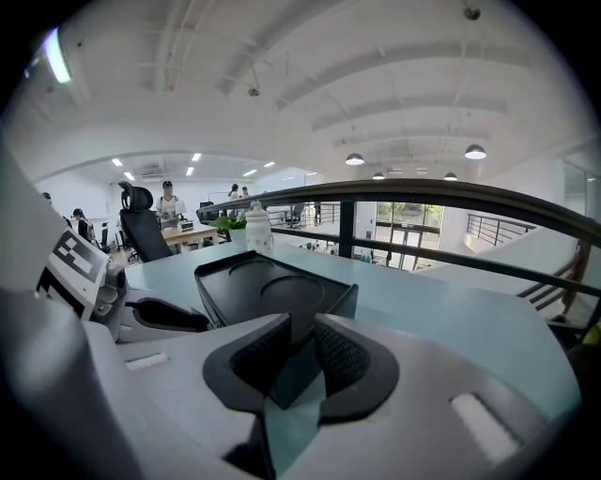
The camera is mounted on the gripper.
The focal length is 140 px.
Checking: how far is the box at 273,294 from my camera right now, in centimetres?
18.6 cm
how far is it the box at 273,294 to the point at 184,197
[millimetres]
7744 mm
